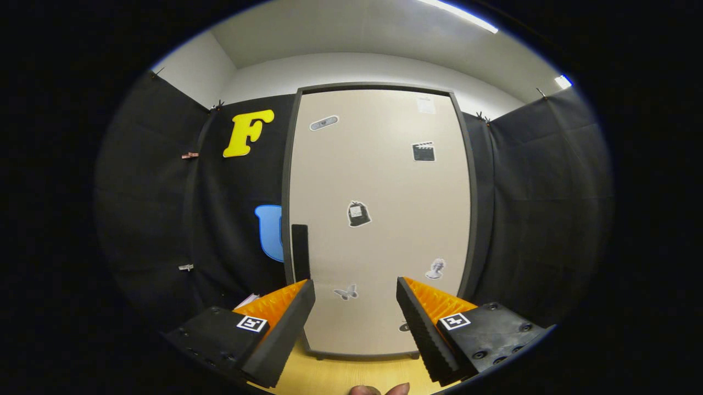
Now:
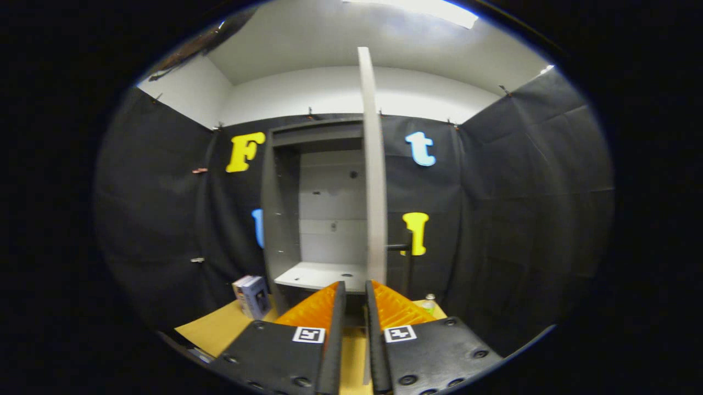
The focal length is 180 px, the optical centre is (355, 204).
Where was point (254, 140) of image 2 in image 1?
[261, 118]
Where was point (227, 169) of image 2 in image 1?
[224, 153]
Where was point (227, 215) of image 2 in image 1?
[221, 209]
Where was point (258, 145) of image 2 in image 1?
[265, 124]
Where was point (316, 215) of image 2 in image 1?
hidden
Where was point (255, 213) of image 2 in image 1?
[259, 209]
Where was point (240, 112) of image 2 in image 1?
[244, 91]
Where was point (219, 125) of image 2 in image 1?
[219, 104]
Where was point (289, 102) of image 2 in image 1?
[301, 82]
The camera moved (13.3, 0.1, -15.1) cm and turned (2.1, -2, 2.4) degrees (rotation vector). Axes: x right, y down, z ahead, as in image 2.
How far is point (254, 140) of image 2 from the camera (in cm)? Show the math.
Same point in image 1: (261, 118)
Lens distortion: too large to triangulate
Depth by eye ≈ 99.1 cm
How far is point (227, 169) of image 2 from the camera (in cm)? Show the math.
Same point in image 1: (224, 153)
Lens distortion: too large to triangulate
Depth by eye ≈ 96.5 cm
